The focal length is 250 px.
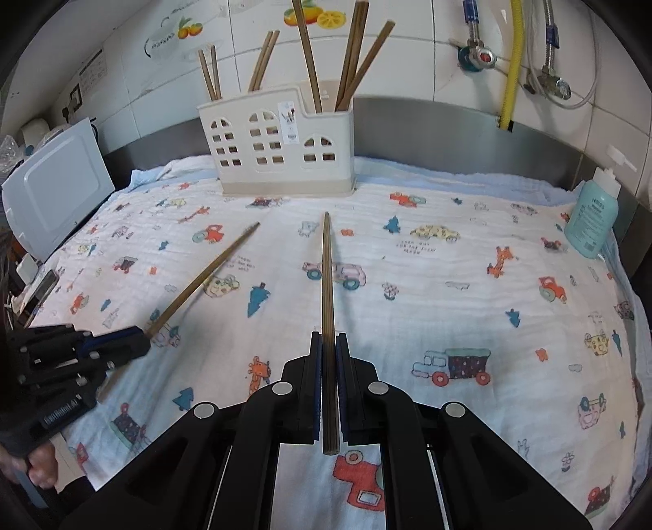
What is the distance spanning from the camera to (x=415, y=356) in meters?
0.15

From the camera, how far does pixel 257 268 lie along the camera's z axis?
22.1 cm

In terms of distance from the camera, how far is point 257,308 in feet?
0.62

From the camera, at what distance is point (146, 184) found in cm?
45.3

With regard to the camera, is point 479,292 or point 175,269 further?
point 175,269

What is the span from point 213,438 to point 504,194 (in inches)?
16.57

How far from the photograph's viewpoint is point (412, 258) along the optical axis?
0.21 metres

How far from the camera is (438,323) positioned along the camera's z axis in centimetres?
16.7

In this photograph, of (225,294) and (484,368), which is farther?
(225,294)

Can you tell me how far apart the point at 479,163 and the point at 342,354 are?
1.292 ft

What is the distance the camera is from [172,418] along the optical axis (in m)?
0.13

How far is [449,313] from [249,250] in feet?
0.62

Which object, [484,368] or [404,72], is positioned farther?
[404,72]

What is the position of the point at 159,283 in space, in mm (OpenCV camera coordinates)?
(-172, 6, 220)

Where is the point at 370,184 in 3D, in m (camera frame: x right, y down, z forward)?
(0.060, -0.126, 0.319)

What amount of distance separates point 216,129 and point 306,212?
6.46 inches

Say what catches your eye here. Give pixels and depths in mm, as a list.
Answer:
- holder [281,151]: 265 mm

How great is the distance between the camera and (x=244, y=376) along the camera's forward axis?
15.2 centimetres
